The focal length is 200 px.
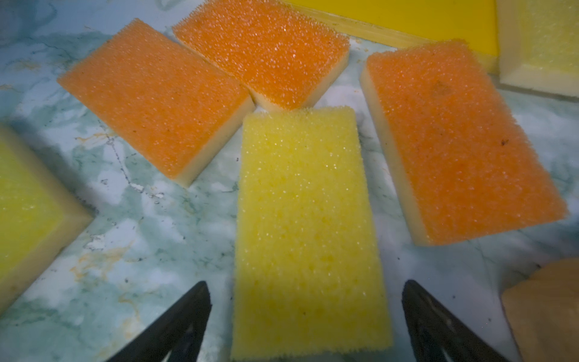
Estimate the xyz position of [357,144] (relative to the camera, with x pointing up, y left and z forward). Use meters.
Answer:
(0.018, -0.035, 0.118)

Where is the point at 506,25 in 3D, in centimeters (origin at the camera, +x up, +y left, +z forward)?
(10.4, -15.2, 14.7)

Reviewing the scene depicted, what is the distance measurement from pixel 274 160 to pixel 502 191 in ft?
0.399

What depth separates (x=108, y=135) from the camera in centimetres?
15.0

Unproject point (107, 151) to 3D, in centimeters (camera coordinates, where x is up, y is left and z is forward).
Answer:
(1.7, 13.7, 14.5)

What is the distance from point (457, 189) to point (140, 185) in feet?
0.630

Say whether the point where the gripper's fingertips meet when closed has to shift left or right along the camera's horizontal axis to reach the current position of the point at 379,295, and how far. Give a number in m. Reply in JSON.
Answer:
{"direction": "right", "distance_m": 0.037}

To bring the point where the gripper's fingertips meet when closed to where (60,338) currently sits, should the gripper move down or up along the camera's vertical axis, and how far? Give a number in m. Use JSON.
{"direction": "down", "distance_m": 0.029}

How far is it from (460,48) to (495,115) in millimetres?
52

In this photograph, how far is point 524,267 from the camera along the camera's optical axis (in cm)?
11.2

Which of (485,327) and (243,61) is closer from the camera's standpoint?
(485,327)

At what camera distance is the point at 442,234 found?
10.2 cm

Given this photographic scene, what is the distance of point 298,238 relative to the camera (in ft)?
0.335

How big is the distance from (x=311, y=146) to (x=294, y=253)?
0.186ft

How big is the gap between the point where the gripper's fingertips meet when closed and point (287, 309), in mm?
8

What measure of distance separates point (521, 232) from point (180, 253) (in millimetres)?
200

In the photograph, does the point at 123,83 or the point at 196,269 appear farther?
the point at 123,83

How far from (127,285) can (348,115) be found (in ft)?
0.521

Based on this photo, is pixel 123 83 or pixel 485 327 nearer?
pixel 485 327

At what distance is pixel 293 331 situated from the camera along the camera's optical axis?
0.089m

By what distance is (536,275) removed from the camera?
0.106 meters

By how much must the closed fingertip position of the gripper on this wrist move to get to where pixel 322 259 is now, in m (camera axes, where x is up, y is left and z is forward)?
(0.013, -0.011, 0.003)

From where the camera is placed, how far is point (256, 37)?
151 millimetres

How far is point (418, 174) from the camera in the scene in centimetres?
11.2

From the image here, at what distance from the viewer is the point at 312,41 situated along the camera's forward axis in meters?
0.147
